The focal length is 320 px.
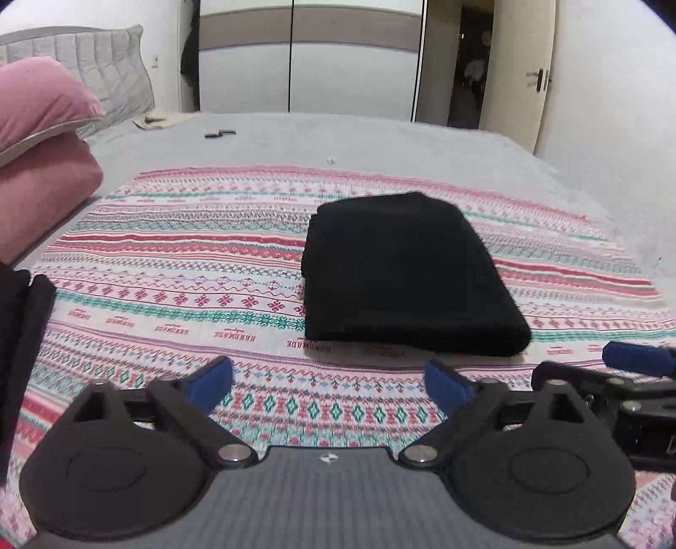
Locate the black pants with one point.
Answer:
[405,275]

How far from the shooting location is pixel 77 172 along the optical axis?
42.9 cm

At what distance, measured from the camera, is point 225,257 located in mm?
355

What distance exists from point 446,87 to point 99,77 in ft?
10.278

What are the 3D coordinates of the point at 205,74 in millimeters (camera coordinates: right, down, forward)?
(-847, -1430, 1671)

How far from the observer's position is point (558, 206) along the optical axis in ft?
1.998

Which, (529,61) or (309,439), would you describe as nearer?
(309,439)

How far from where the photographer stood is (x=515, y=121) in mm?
1687

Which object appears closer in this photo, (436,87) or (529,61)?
(529,61)

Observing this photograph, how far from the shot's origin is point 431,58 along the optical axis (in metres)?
2.515

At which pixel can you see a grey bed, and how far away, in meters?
(380, 143), 0.871 meters

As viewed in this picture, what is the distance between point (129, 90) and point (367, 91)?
4.571 feet

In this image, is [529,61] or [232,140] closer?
[232,140]

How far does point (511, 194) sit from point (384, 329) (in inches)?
23.83

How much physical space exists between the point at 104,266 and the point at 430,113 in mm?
3450

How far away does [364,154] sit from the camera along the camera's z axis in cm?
74.9

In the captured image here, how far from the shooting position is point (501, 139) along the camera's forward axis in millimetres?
1132

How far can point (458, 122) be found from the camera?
2841 mm

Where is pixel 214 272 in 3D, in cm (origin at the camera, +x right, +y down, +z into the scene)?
(-12.7, -1.3, 33.1)

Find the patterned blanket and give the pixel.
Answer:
(177, 291)
